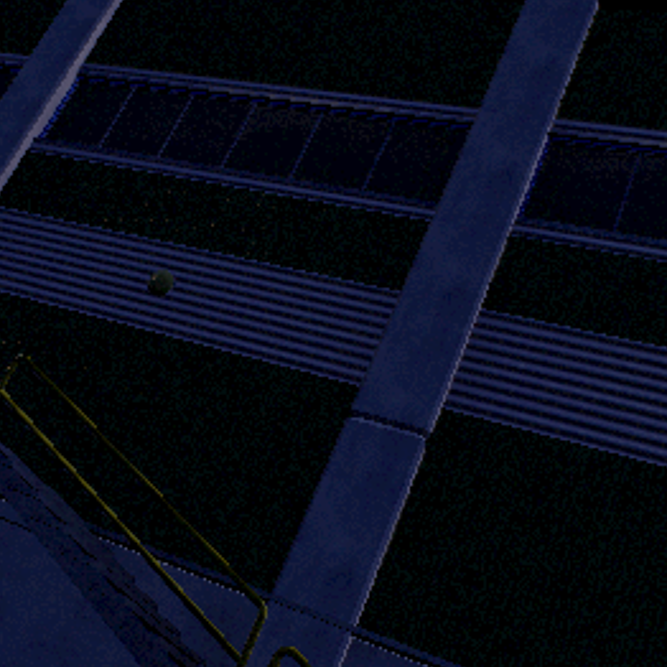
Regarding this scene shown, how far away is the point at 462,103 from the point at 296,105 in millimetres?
2498

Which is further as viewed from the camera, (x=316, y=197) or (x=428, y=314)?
(x=316, y=197)

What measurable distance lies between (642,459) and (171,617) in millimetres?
5598

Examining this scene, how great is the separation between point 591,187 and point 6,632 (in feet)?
31.4

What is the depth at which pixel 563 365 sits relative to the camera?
10.4m

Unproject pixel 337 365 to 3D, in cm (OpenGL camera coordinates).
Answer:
(-1, -46, -1073)

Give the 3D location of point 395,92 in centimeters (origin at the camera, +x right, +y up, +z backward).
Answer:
(81, 350, -1327)

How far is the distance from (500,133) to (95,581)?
8.48 metres

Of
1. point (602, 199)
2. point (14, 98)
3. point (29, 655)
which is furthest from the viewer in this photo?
point (14, 98)

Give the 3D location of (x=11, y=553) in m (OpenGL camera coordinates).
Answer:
(-4.15, -2.82, -9.70)

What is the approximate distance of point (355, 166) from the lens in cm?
1274

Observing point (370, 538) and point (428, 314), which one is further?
point (428, 314)

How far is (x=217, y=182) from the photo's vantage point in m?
12.8

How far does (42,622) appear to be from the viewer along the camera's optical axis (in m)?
9.15

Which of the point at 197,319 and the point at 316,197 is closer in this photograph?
the point at 197,319

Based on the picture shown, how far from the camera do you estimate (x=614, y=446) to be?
31.8 feet

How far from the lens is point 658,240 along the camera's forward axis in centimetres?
1118

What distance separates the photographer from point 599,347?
10435mm

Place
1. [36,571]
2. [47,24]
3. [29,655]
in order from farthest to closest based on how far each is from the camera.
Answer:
[47,24] > [36,571] > [29,655]

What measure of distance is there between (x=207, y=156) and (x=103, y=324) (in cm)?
339

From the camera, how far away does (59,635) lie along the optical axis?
904cm

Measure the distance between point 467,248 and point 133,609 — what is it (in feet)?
21.8

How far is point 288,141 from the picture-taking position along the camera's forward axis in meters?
13.2
